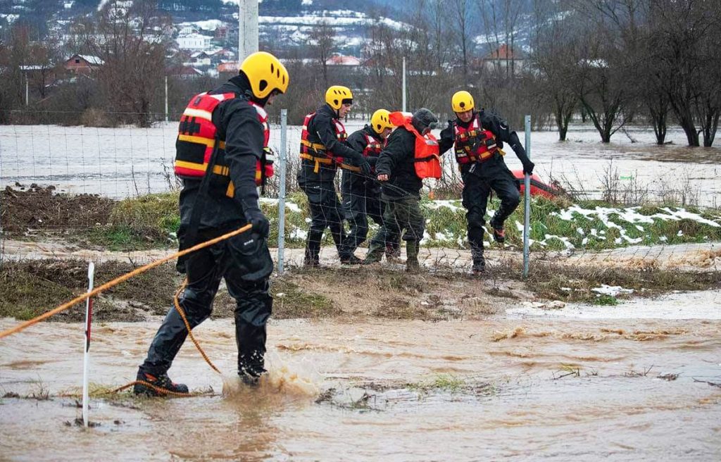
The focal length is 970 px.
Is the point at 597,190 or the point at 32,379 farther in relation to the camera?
the point at 597,190

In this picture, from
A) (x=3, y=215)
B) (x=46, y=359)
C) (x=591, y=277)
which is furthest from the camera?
(x=3, y=215)

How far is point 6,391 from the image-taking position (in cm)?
600

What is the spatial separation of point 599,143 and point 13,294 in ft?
136

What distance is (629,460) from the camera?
17.1ft

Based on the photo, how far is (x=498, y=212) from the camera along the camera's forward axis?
11391 mm

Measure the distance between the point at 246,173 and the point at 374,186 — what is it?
646 centimetres

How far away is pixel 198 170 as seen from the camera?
5.88m

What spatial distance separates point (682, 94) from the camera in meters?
41.9

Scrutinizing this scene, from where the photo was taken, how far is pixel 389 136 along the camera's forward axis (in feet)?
36.3

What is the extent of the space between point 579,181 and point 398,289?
864 centimetres

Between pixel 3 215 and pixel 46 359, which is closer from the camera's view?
pixel 46 359

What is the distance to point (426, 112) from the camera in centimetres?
1104

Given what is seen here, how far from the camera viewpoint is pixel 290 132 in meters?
39.2

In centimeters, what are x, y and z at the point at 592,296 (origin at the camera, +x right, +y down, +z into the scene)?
(246, 70, 1026)

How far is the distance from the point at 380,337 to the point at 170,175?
35.9 feet

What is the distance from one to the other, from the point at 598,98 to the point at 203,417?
4718 centimetres

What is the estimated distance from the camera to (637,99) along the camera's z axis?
147 feet

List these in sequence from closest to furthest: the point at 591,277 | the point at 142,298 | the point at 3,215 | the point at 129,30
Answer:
1. the point at 142,298
2. the point at 591,277
3. the point at 3,215
4. the point at 129,30

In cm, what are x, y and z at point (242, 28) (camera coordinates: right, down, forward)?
(-135, -231, 1104)

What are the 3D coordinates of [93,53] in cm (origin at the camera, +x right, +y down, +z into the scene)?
(-1987, -1317, 7194)

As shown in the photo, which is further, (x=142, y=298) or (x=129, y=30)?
(x=129, y=30)

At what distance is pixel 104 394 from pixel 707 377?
13.9 ft
